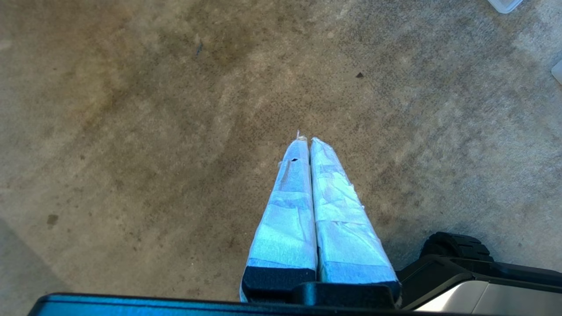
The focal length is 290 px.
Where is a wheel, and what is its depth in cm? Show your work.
Pixel: (451, 245)
Opposite edges: (424, 244), (486, 248)
Apparent size = √((486 − 424)² + (248 − 244)²) = 62 px
Physical size ≈ 10.8 cm
Depth = focal length × physical size / apparent size = 290 × 10.8 / 62 = 50.5 cm
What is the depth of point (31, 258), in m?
0.576
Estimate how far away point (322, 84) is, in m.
0.564
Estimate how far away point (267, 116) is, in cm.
56.6
